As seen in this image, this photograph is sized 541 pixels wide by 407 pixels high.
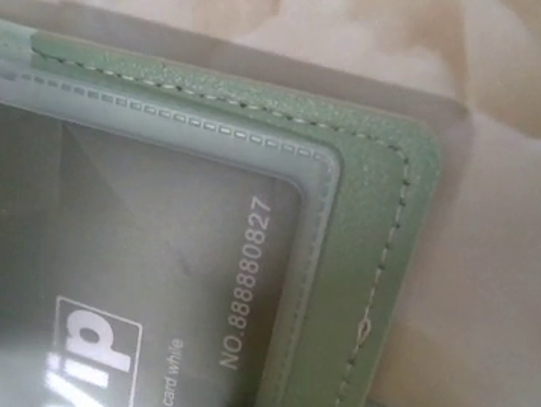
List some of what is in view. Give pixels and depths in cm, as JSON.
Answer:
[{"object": "black card", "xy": [132, 286], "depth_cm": 8.8}]

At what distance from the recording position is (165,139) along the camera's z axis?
8.1 cm

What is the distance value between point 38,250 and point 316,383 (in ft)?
0.155

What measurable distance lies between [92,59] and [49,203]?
0.073 ft

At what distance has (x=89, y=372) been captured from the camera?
0.094m

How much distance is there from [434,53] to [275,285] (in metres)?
0.036

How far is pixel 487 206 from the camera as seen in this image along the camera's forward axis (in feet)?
0.248

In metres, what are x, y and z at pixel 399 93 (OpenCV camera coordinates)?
(0.016, -0.014, 0.075)

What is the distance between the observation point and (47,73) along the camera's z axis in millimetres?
84

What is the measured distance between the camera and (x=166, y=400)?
9.2cm

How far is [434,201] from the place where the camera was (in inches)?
3.05

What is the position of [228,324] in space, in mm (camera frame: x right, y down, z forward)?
(-6, 18, 86)

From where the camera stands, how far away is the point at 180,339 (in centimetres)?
8.8

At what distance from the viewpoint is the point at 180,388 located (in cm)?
9.1
